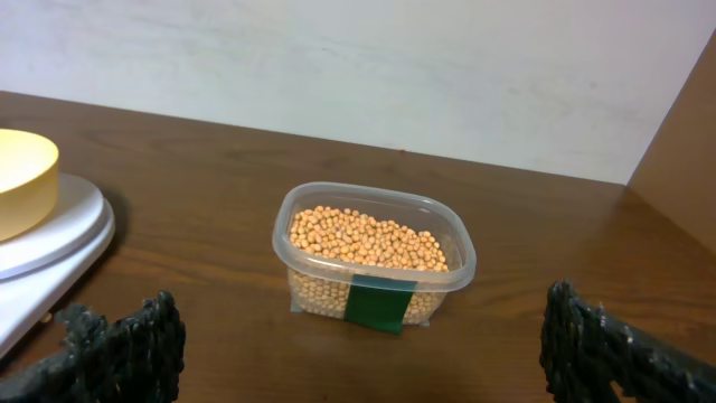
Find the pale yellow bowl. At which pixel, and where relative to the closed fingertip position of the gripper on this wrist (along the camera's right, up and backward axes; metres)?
[22, 162], offset (-0.257, 0.063, -0.184)

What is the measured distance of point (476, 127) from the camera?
59.6cm

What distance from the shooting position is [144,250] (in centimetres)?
33.1

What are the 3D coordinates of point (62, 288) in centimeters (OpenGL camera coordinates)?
(-21.5, -6.5, -26.4)

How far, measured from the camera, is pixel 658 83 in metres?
0.56

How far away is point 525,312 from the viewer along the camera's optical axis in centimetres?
33.6

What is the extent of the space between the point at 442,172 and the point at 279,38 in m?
0.32

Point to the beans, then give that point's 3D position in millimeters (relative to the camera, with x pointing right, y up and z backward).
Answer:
(369, 242), at (13, -36, -305)

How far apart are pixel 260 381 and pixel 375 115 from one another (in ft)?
1.44

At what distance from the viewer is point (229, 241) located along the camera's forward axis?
358 mm

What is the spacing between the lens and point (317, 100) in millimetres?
575

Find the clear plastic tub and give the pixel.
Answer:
(459, 269)

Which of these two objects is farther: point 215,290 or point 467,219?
point 467,219

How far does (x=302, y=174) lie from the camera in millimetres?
496

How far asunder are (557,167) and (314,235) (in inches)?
20.53

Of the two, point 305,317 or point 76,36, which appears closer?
point 305,317

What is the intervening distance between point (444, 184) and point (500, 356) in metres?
0.28

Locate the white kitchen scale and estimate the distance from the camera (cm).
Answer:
(46,242), 27.1 cm

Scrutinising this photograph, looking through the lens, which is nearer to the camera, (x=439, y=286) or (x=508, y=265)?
(x=439, y=286)

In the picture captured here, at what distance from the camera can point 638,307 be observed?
36.6 cm

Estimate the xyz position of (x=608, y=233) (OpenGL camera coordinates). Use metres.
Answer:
(0.340, -0.045, -0.484)
